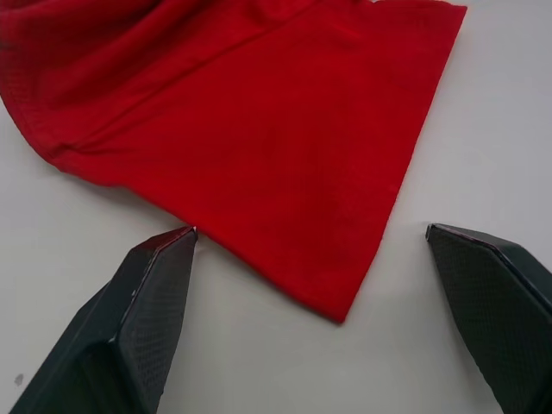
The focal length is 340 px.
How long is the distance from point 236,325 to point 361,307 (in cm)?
3.5

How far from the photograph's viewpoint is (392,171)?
104mm

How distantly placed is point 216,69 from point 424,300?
0.114 metres

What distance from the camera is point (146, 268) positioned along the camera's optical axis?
0.068 meters

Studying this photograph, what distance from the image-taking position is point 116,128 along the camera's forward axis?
0.124 m

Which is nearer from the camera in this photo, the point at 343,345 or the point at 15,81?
the point at 343,345

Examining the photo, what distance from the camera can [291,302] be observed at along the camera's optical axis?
0.303 feet

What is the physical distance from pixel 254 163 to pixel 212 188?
0.016 meters

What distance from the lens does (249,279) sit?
3.86 inches

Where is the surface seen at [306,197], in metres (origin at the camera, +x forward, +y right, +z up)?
(0.099, 0.009, 0.002)

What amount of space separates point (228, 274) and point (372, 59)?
0.094 m

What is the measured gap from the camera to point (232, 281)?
10.0cm

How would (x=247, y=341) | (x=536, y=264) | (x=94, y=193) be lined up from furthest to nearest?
(x=94, y=193), (x=247, y=341), (x=536, y=264)

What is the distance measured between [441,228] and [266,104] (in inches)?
2.89

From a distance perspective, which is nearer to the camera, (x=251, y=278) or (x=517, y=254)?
(x=517, y=254)

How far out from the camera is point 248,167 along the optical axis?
0.109 meters

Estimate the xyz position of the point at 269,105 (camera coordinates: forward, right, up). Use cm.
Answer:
(12.4, -0.3, 3.7)

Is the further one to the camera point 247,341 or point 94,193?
point 94,193

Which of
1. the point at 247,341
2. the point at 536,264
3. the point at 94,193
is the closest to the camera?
the point at 536,264

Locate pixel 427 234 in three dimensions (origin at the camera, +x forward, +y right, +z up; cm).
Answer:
(9.9, 4.4, -0.8)

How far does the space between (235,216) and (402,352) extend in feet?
0.189

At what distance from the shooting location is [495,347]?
0.071 m

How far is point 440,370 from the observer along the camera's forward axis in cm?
8.3
